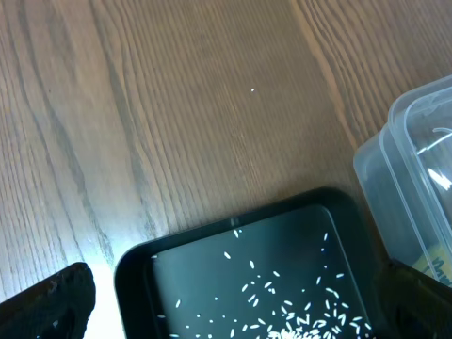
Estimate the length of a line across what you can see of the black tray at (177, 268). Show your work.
True size ≈ 20.5 cm
Opposite edges: (117, 265), (380, 262)
Apparent size = √((380 - 117)² + (265 - 262)²) = 263 px
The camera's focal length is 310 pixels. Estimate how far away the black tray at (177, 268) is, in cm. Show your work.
Distance from the camera = focal length × true size / apparent size = 310 × 20.5 / 263 = 24.2 cm
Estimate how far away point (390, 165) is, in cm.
19.6
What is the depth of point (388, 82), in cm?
28.9
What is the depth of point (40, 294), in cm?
7.3
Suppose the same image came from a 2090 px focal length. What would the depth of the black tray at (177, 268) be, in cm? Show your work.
Distance from the camera = focal length × true size / apparent size = 2090 × 20.5 / 263 = 162.9 cm
